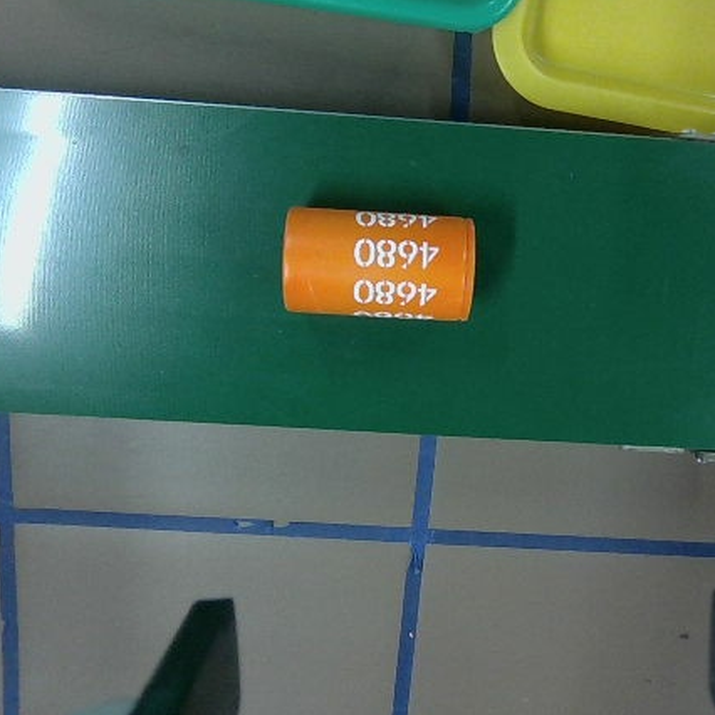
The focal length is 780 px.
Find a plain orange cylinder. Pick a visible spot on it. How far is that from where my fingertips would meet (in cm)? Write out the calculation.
Where the fingertips would meet: at (468, 611), depth ≈ 16.0 cm
Plain orange cylinder: at (383, 264), depth ≈ 31.9 cm
Ahead = object depth − fingertip depth = 31.9 − 16.0 = 15.9 cm
Right of the fingertips ≈ -2.3 cm
Down from the fingertips ≈ -8.5 cm
Total distance = √(ahead² + right² + down²) = √(15.9² + (-2.3)² + (-8.5)²) = 18.2 cm
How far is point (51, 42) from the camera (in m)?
0.398
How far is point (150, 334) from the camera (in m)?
0.366
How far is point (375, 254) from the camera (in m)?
0.319
